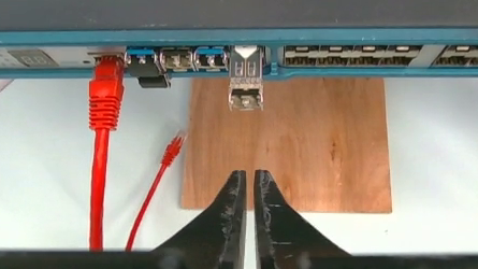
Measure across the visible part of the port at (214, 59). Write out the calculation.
True size ~ 1.4 cm
Edge pixels: (194, 59), (227, 59)
Apparent size = 227 - 194 = 33 px
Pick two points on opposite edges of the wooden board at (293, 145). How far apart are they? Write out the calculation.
True size ~ 21.6 cm
Edge pixels: (187, 145), (387, 145)
Apparent size = 387 - 187 = 200 px
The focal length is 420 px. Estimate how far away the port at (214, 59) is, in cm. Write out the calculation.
Depth = focal length * true size / apparent size = 420 * 1.4 / 33 = 17.8 cm
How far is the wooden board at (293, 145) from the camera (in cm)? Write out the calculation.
Depth = focal length * true size / apparent size = 420 * 21.6 / 200 = 45.4 cm
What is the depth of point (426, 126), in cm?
46.0
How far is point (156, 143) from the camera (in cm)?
47.6
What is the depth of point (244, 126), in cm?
46.4
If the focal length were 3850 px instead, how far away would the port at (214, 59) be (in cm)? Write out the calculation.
Depth = focal length * true size / apparent size = 3850 * 1.4 / 33 = 163.3 cm
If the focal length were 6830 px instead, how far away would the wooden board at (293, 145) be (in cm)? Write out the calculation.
Depth = focal length * true size / apparent size = 6830 * 21.6 / 200 = 737.6 cm
